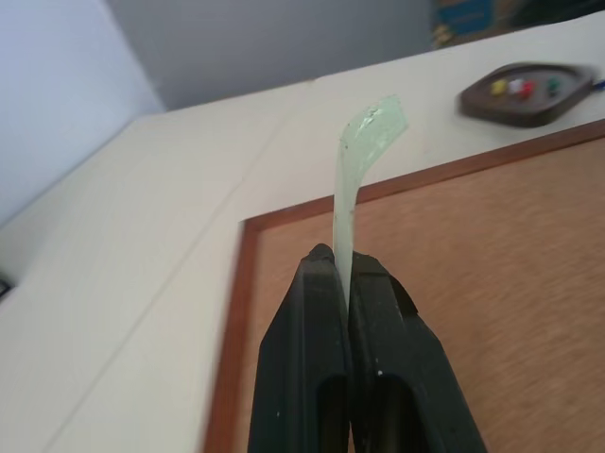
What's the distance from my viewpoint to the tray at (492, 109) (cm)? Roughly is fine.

31 cm.

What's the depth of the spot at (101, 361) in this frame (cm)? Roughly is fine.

26 cm.

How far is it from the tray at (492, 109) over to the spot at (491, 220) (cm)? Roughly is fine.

14 cm.

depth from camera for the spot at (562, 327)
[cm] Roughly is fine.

16 cm.

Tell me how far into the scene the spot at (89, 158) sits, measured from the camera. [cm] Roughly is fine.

67 cm.

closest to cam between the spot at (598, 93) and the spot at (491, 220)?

The spot at (491, 220).

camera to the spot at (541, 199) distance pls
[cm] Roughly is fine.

22 cm.

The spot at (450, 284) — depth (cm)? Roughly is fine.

20 cm.

